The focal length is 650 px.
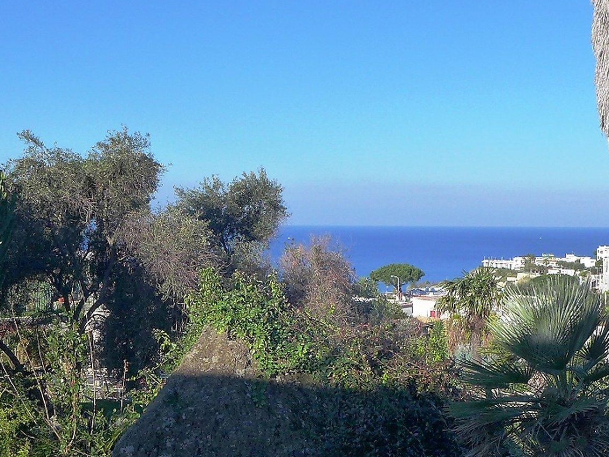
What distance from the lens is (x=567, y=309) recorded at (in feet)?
16.7

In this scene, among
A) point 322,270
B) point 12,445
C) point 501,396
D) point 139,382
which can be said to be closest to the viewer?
point 501,396

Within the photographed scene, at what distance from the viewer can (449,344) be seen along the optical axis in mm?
10736

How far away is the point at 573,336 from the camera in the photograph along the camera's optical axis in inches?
195

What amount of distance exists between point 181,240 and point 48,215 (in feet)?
11.0

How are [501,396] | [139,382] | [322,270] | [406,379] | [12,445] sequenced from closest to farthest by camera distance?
[501,396] < [406,379] < [12,445] < [139,382] < [322,270]

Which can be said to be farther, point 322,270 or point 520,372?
point 322,270

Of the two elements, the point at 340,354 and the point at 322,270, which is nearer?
the point at 340,354

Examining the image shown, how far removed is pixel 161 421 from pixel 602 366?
15.1ft

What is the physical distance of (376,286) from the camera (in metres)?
16.6

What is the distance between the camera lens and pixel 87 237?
1738 cm

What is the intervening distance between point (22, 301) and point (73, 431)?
342 inches

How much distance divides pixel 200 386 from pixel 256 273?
8.91 m

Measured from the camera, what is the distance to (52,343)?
9141 millimetres

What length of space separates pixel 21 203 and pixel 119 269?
2.72m

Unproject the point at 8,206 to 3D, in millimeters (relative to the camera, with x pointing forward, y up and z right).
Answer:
(13556, 427, -5742)

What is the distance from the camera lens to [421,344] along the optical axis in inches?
286

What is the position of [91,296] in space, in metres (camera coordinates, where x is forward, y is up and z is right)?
(17.34, -1.73, -5.35)

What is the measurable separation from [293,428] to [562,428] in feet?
10.4

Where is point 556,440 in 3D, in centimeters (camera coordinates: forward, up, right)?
(477, -161, 191)

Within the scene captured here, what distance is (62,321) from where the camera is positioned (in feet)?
37.1

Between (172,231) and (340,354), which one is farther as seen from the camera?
(172,231)

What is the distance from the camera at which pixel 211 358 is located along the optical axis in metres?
7.74
